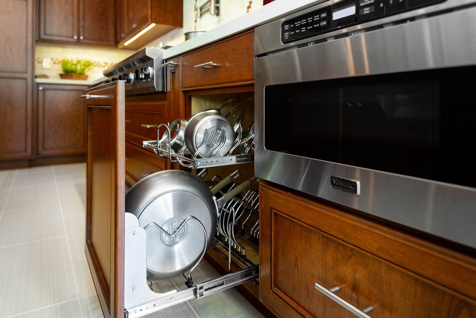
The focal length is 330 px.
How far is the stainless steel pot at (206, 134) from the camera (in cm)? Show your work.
Opposite edges: (184, 134), (234, 134)
Actual size ≈ 16.5 cm
Apparent size = 234 - 184 = 50 px
Distance from the camera = focal length * actual size / apparent size = 330 * 16.5 / 50 = 108.9 cm
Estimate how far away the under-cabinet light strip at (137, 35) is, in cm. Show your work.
Opposite edges: (124, 45), (154, 23)
Actual size ≈ 39.3 cm
Apparent size = sqrt((154 - 124)^2 + (45 - 23)^2) = 37 px
Distance from the camera = focal length * actual size / apparent size = 330 * 39.3 / 37 = 350.5 cm
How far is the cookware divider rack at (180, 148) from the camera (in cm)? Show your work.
Opposite edges: (161, 123), (251, 162)
Actual size ≈ 31.3 cm
Apparent size = sqrt((251 - 161)^2 + (162 - 123)^2) = 98 px
Distance from the camera = focal length * actual size / apparent size = 330 * 31.3 / 98 = 105.4 cm
